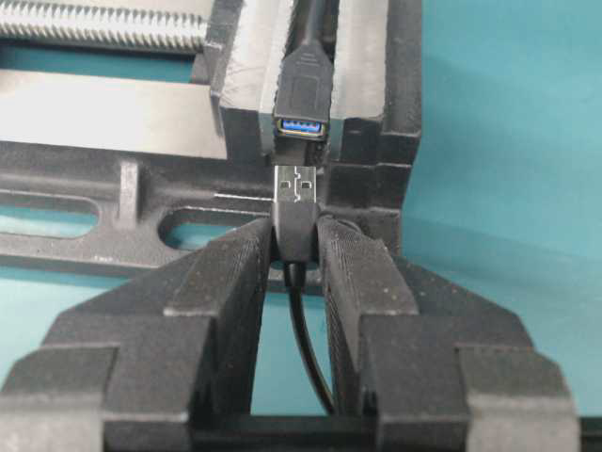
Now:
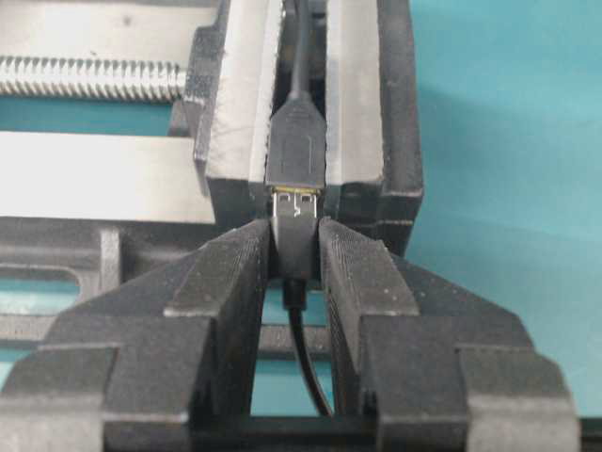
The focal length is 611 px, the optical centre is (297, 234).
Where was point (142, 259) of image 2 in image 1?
[157, 194]
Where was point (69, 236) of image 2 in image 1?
[91, 168]
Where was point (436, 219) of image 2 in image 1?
[437, 177]
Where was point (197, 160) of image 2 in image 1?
[212, 96]
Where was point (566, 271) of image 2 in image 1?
[559, 229]
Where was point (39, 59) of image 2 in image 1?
[74, 6]
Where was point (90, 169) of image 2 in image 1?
[115, 108]
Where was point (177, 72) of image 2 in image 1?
[199, 23]
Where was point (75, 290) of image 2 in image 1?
[95, 220]
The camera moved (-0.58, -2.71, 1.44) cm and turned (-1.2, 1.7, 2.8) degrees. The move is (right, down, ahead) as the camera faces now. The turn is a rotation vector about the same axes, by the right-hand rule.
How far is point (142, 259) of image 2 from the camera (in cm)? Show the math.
Match in image 1: (157, 194)
Lens distortion: small
With the camera's turn undone = (157, 194) rotated by (1.2, -1.7, -2.8) degrees = (135, 188)
Disparity in y = 188 - 259 = -71 px
Pixels from centre = 188 - 234 = -46 px
Depth = (focal length · move down - pixels from centre · move ahead) / disparity = (611 · (-2.71) - (-46) · 1.44) / (-71) = (-1655.81 - (-66.24)) / (-71) = -1589.57 / (-71) = 22.4 cm
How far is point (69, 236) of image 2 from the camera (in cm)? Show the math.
Match in image 1: (91, 168)
Lens distortion: small
With the camera's turn undone = (91, 168) rotated by (1.2, -1.7, -2.8) degrees = (67, 165)
Disparity in y = 165 - 236 = -71 px
Pixels from centre = 165 - 234 = -69 px
Depth = (focal length · move down - pixels from centre · move ahead) / disparity = (611 · (-2.71) - (-69) · 1.44) / (-71) = (-1655.81 - (-99.36)) / (-71) = -1556.45 / (-71) = 21.9 cm
